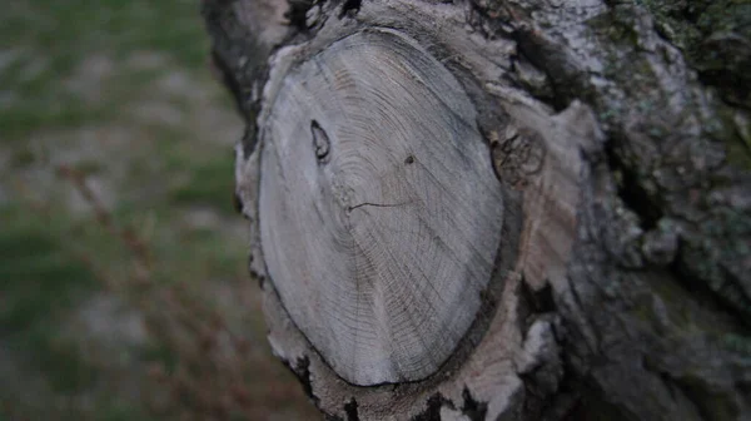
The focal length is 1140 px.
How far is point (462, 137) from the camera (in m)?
0.54
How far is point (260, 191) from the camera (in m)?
0.63
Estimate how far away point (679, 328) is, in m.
0.50
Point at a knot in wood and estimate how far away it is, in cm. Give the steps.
Location: (377, 207)
Edges: (362, 31), (394, 380)
Size in pixels = √((394 - 362)² + (380 - 31)²) = 350 px
True size ≈ 17.5 cm
Distance = focal length × true size / size in pixels = 1140 × 17.5 / 350 = 57.0 cm
